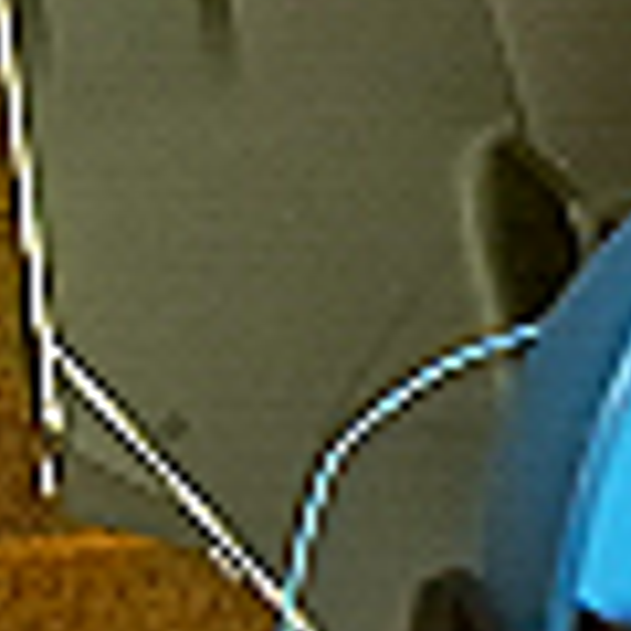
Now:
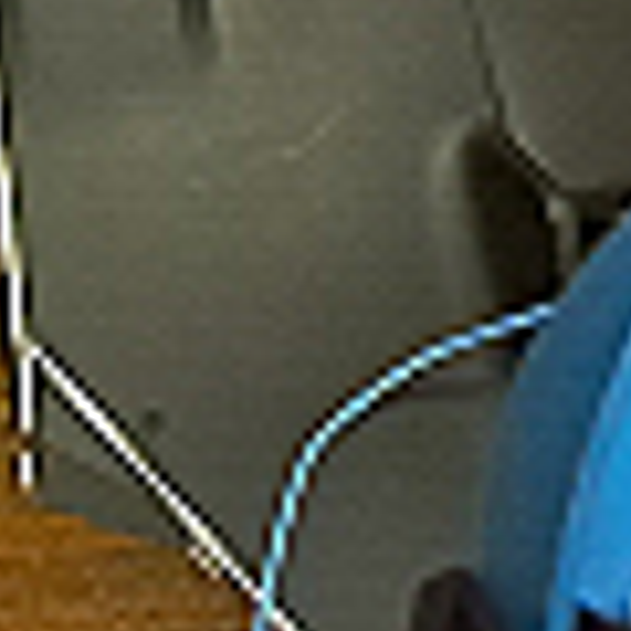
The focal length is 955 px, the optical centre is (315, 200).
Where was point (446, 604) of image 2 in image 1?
on the gripper
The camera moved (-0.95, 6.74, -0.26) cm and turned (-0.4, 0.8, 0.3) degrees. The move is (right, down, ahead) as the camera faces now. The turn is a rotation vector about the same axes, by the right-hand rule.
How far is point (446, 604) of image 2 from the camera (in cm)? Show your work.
In image 1: it moves with the camera, so can't triangulate
Depth by eye ≈ 13.0 cm
